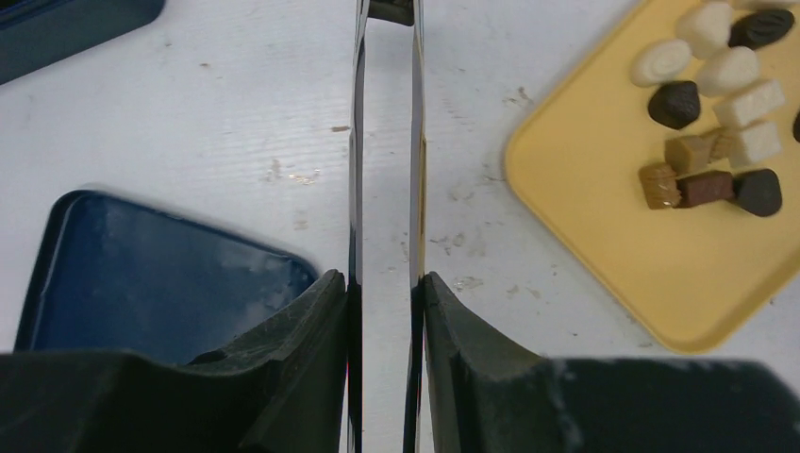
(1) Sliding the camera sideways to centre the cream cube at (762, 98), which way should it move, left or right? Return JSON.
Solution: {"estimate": "right"}
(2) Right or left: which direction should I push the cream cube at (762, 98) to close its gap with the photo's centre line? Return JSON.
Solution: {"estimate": "left"}
